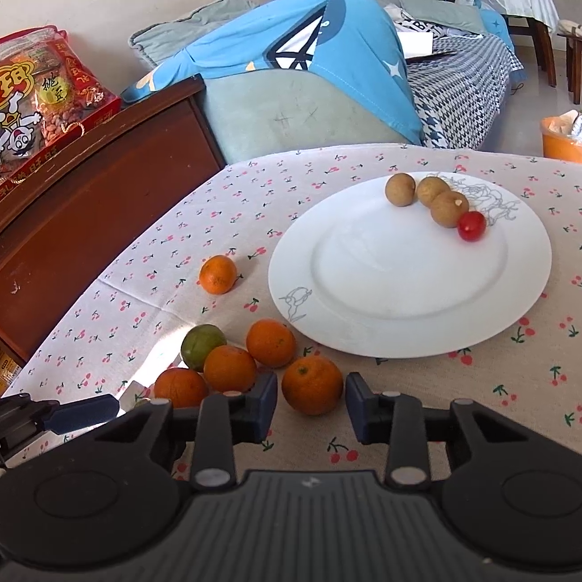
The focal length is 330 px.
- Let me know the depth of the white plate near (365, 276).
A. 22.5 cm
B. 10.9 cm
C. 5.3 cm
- A
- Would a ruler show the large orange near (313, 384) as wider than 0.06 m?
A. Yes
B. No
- B
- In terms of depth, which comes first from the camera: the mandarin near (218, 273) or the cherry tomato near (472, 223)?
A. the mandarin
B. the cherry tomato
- B
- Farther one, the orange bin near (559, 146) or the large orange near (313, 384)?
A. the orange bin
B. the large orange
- A
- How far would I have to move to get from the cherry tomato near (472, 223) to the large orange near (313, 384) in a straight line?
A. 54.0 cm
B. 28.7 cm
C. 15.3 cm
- C
